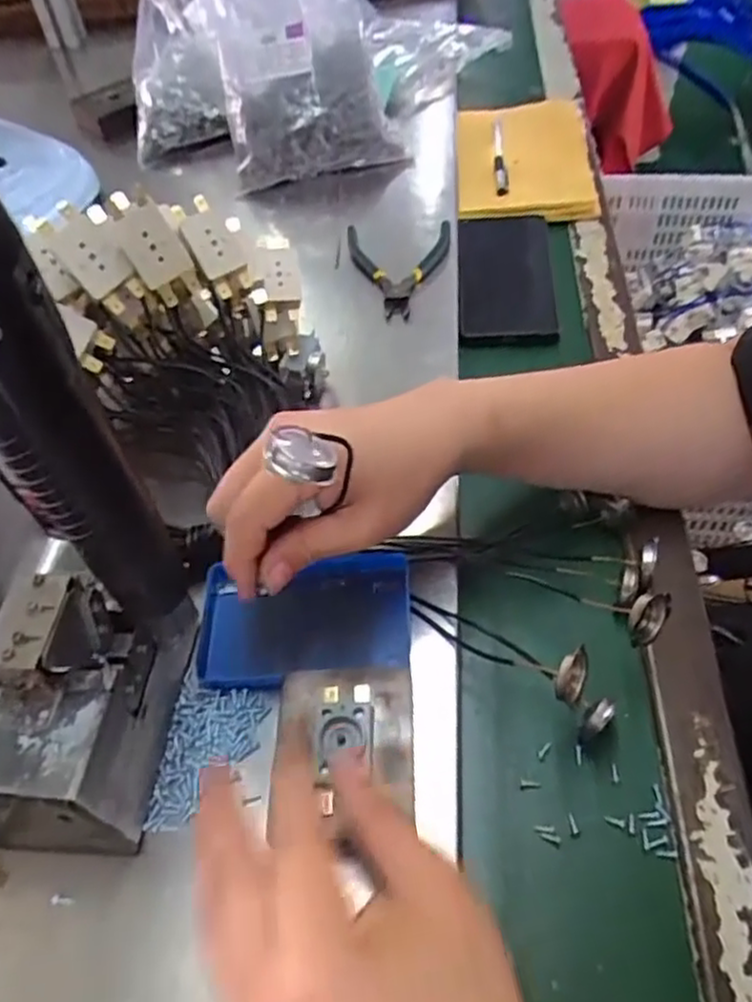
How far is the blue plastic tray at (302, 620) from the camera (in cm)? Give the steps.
Edge pixels: (199, 630), (410, 613)
Actual size across the line of sight ≈ 11.7 cm
Size in pixels = √((410 - 199)² + (630 - 613)²) = 212 px
Focal length ≈ 720 px
Distance from the camera = focal length × actual size / size in pixels = 720 × 11.7 / 212 = 39.7 cm
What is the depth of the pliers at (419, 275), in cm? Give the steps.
Edge pixels: (347, 247), (450, 247)
Actual size across the line of sight ≈ 8.5 cm
Size in pixels = 450 - 347 = 103 px
Distance from the camera = focal length × actual size / size in pixels = 720 × 8.5 / 103 = 59.4 cm
